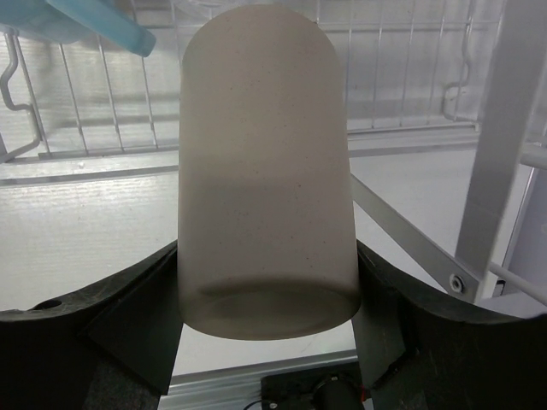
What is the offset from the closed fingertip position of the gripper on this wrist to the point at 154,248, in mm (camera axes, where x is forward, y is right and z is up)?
(198, -125, -29)

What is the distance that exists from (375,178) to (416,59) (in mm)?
123

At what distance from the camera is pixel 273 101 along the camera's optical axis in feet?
0.375

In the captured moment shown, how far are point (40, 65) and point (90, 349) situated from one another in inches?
11.14

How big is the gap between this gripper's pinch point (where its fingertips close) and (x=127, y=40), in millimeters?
140

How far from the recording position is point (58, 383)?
0.066 metres

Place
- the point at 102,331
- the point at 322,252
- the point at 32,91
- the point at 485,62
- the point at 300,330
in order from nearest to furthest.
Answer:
the point at 102,331, the point at 322,252, the point at 300,330, the point at 32,91, the point at 485,62

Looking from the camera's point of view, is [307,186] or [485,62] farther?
[485,62]

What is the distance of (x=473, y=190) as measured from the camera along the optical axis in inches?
4.22

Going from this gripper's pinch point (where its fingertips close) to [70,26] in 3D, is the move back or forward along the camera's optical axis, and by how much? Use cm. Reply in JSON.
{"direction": "forward", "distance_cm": 3.6}

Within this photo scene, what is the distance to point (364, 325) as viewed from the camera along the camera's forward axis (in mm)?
117

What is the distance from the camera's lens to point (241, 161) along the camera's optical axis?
10.6 centimetres

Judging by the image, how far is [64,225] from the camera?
32.0 centimetres

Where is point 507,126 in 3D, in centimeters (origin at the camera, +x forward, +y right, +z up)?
(9.4, 6.4, 2.2)

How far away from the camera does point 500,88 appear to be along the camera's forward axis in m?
0.094

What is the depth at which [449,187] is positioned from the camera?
0.386 metres

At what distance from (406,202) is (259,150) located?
0.316m

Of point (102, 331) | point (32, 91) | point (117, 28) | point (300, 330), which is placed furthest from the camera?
point (32, 91)

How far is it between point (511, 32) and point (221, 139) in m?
0.087

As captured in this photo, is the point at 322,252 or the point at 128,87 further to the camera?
the point at 128,87

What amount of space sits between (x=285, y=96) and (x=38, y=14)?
13.5 cm

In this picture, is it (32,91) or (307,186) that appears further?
(32,91)

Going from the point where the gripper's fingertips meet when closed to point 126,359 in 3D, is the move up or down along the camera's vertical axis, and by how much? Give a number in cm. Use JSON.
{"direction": "down", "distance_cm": 2.3}

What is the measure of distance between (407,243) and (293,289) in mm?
71

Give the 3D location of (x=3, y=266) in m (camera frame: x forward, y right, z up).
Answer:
(0.325, -0.271, -0.063)

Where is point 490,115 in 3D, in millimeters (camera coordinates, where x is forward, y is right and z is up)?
(98, 62, 26)

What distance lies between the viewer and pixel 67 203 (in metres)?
0.313
